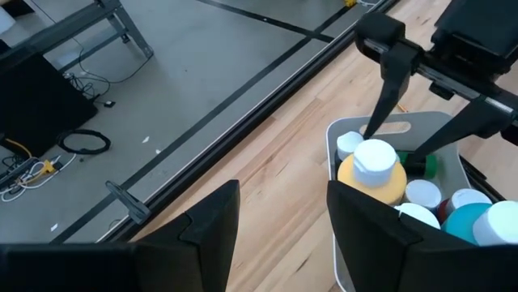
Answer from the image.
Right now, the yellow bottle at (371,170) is nine centimetres from the gripper tips.
